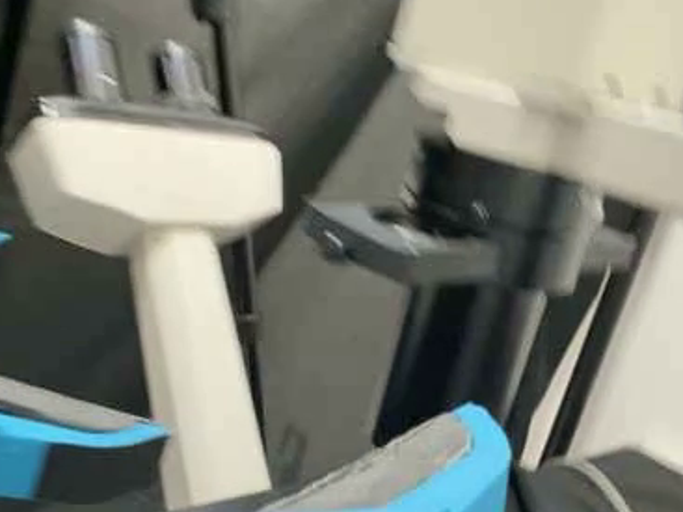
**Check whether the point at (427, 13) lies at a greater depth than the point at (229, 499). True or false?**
false

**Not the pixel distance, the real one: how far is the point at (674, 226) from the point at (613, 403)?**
About 25.4 cm, straight-line.

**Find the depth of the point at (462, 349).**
About 25.9 cm from the camera.

